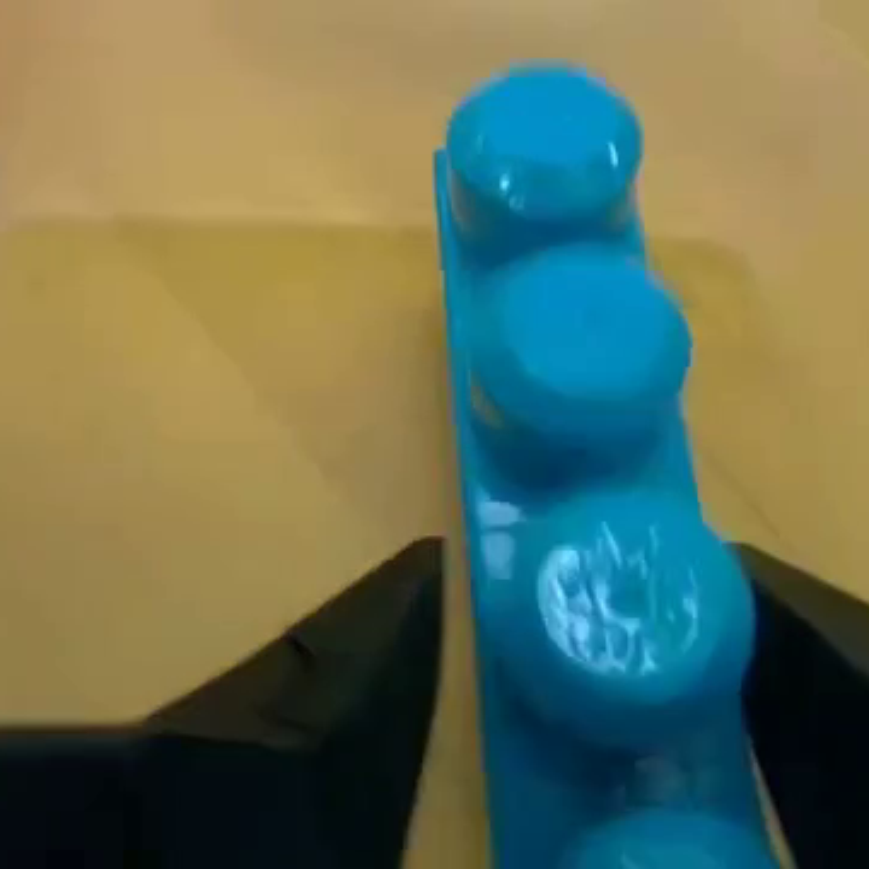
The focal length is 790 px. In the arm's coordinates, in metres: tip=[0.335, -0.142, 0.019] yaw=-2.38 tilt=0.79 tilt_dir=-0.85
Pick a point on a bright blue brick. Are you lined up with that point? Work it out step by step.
Bright blue brick: at (568, 435)
Spot straight below the gripper: (587, 573)
Offset right in the image ~ -0.005 m
Offset up in the image ~ 0.006 m
Image right, in the arm's axes = (cos(yaw), sin(yaw)) = (cos(-2.38), sin(-2.38)) = (-0.724, -0.690)
Image up, in the arm's axes = (-sin(yaw), cos(yaw)) = (0.690, -0.724)
Move = offset right * image right + offset up * image up = -0.005 * (-0.724, -0.690) + 0.006 * (0.690, -0.724) = (0.008, -0.001) m
Goal = tip + move = (0.335, -0.142) + (0.008, -0.001) = (0.343, -0.143) m
Distance to move = sqrt(0.008**2 + (-0.001)**2) = 0.008 m
Lined up (within 0.02 m)? 0.008 < 0.02, so yes
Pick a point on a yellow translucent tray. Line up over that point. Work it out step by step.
Yellow translucent tray: at (100, 413)
Spot straight below the gripper: (587, 573)
Offset right in the image ~ -0.088 m
Offset up in the image ~ 0.037 m
Image right, in the arm's axes = (cos(yaw), sin(yaw)) = (cos(-2.38), sin(-2.38)) = (-0.724, -0.690)
Image up, in the arm's axes = (-sin(yaw), cos(yaw)) = (0.690, -0.724)
Move = offset right * image right + offset up * image up = -0.088 * (-0.724, -0.690) + 0.037 * (0.690, -0.724) = (0.089, 0.034) m
Goal = tip + move = (0.335, -0.142) + (0.089, 0.034) = (0.424, -0.108) m
Distance to move = sqrt(0.089**2 + 0.034**2) = 0.095 m
Lined up to begin with (within 0.02 m)? 0.095 >= 0.02, so no
